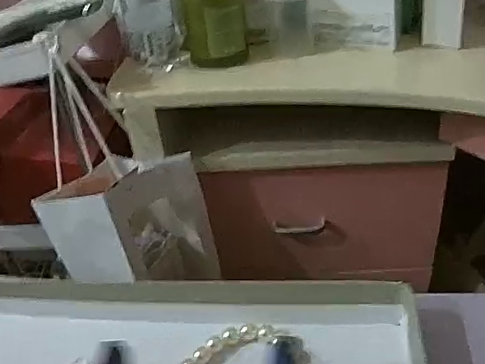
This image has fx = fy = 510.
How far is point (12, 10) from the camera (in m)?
0.697
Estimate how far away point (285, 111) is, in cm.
62.5
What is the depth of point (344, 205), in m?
0.622
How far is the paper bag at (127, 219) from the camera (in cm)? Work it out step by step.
True size ≈ 20.2 cm
Opposite edges: (41, 224), (207, 216)
Size in the image = √((207 − 41)² + (224 − 216)²) = 166 px
Distance = focal length × true size ÷ size in the image = 510 × 20.2 ÷ 166 = 62.1 cm
